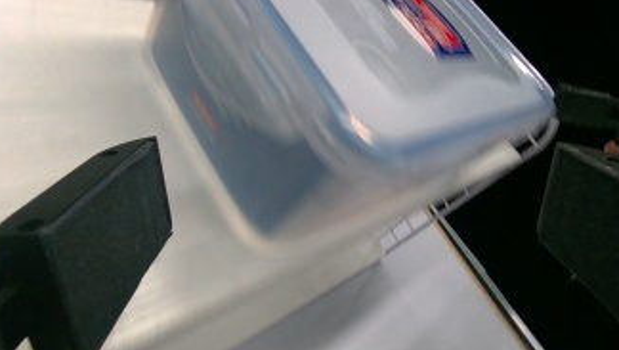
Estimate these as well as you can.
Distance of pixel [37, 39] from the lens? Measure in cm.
around 38.6 centimetres
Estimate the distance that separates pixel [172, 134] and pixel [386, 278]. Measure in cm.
around 27.6 centimetres
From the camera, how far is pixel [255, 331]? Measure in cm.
around 34.1 centimetres
